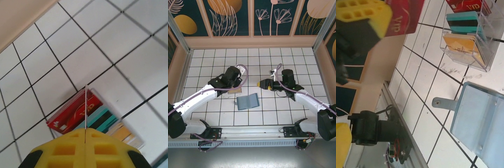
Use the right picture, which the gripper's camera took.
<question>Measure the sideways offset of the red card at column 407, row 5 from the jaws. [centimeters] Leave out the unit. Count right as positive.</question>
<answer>-2.8</answer>
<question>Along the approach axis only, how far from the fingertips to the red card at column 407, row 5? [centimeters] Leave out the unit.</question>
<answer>15.4</answer>
